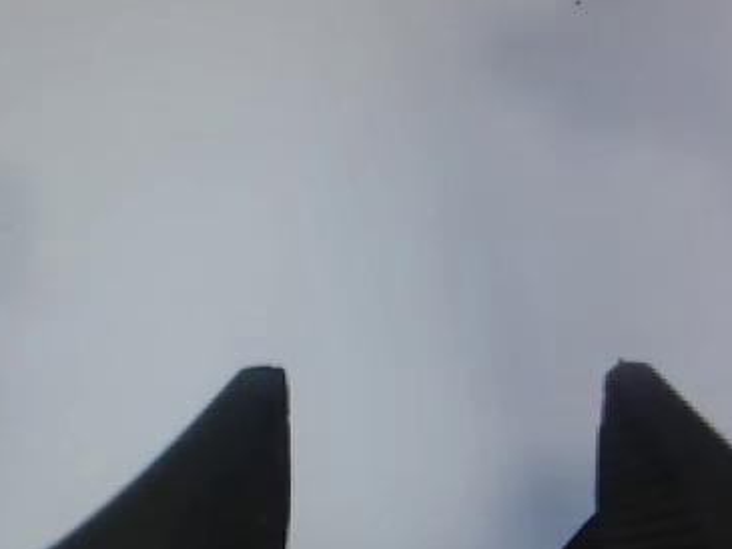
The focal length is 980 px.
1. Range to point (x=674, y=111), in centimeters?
39.0 cm
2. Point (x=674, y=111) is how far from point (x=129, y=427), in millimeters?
245 mm
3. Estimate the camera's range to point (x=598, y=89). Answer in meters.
0.390 m
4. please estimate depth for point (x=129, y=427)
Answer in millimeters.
381 mm
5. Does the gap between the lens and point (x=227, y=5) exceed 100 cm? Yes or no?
no
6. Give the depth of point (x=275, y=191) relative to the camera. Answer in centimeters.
38.6 cm
